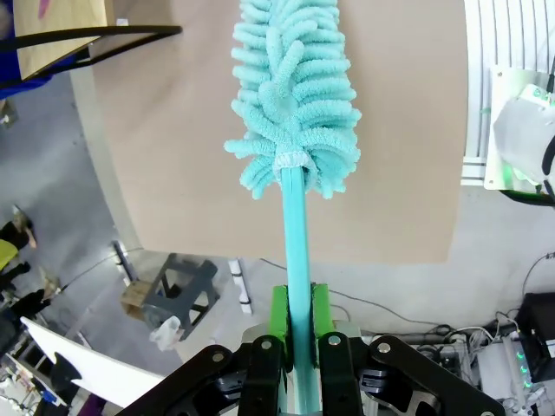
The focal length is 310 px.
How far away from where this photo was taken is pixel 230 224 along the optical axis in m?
0.543

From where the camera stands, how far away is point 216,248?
578 mm

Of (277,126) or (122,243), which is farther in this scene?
(122,243)

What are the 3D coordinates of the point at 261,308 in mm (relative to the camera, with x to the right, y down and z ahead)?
(-119, 598, 1918)

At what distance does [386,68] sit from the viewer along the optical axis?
1.196 ft

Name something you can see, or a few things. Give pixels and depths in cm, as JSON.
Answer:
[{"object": "fluffy teal duster", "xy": [291, 96], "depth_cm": 13.0}]

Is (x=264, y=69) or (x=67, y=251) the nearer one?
(x=264, y=69)

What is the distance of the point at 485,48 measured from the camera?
41.6 cm

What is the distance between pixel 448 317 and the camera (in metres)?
1.609

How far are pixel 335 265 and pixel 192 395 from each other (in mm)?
1572

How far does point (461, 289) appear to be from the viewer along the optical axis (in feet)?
4.934

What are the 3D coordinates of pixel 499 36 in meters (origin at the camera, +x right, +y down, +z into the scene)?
(0.388, -0.313, 0.395)

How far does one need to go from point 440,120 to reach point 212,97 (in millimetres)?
327

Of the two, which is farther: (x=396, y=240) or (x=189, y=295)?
(x=189, y=295)

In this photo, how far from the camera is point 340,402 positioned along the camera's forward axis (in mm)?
74

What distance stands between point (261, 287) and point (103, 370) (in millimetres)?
1008

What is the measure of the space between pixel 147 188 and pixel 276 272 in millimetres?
1285

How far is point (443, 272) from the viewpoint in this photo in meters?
1.478
